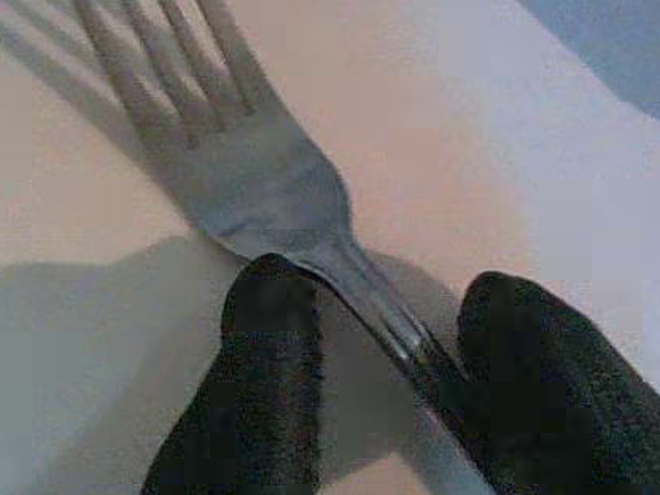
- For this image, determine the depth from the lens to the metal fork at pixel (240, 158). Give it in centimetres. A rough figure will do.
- around 11 centimetres
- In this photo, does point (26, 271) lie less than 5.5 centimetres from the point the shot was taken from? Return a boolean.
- false
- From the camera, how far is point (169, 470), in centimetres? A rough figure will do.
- around 6 centimetres
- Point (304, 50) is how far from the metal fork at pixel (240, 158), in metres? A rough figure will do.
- around 0.03 metres
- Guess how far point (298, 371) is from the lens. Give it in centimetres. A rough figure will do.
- around 7 centimetres
